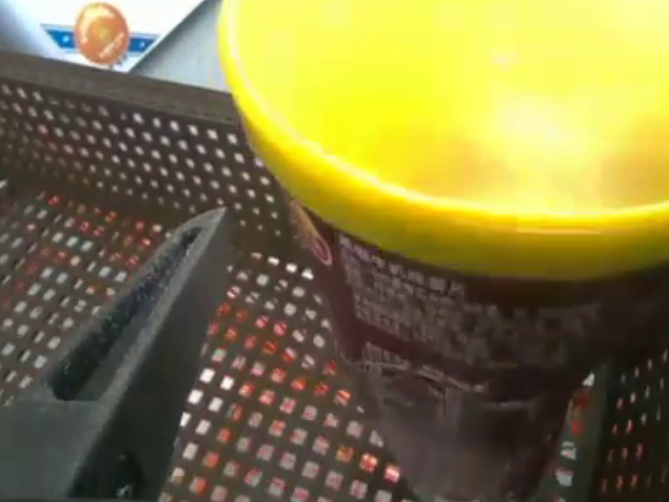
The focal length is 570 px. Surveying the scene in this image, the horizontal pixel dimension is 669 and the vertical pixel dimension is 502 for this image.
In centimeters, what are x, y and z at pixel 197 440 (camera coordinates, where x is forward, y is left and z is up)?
(27.6, 6.3, -8.9)

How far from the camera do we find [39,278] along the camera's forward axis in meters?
0.344

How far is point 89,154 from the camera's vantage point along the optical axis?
0.326 m

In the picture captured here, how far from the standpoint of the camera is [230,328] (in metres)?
0.304

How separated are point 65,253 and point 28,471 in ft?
0.990

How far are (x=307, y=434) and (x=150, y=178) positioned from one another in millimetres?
160

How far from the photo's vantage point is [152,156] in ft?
1.007

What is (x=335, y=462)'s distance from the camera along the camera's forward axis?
10.13 inches

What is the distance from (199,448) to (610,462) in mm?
183

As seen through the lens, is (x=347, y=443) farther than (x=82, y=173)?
No

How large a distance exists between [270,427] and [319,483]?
3.6 centimetres

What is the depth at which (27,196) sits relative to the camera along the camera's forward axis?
37.6cm

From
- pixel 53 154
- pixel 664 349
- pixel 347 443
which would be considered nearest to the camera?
pixel 664 349

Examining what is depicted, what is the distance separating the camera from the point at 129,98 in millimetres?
287

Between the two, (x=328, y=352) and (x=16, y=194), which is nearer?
(x=328, y=352)

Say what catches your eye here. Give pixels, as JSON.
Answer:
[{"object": "yellow lid", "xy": [547, 75]}]

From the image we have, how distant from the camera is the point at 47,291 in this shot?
1.110ft

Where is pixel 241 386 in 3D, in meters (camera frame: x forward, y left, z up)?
(0.287, 0.045, -0.066)
